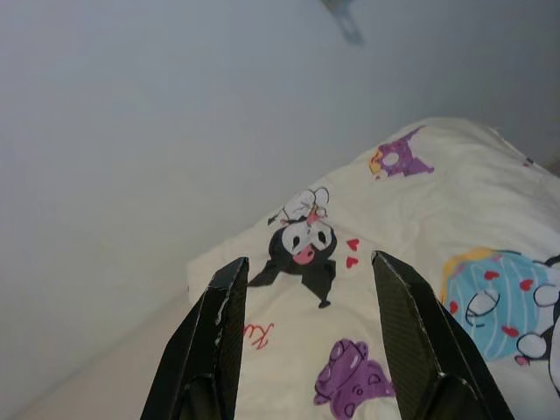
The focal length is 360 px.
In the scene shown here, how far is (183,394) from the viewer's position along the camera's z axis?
2.59 inches

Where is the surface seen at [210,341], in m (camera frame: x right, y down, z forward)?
(-0.016, 0.028, 0.076)

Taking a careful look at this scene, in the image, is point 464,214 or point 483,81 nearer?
point 464,214

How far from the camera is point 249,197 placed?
0.766 m

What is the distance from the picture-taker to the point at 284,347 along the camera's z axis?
0.499 metres

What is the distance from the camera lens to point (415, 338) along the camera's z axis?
0.265ft

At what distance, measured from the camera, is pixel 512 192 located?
433 millimetres

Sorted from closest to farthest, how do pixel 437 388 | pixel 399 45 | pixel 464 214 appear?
pixel 437 388 < pixel 464 214 < pixel 399 45

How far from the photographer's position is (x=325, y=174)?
0.785 meters

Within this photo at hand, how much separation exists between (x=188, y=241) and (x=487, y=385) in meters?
0.755

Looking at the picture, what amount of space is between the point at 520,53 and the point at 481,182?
535 mm

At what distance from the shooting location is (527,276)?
1.159ft

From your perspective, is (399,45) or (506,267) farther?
(399,45)

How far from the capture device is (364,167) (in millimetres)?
669

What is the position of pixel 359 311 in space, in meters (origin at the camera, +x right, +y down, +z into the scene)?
(0.098, 0.134, 0.473)

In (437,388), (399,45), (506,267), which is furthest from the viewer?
(399,45)

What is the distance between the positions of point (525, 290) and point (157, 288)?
2.310ft

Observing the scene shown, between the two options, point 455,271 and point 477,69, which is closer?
point 455,271

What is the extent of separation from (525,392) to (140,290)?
72.8cm

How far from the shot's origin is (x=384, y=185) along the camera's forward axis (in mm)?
607

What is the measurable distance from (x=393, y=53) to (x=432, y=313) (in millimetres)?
763

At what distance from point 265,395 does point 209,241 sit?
39.9 cm

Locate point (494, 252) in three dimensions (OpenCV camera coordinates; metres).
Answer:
(0.228, 0.046, 0.391)
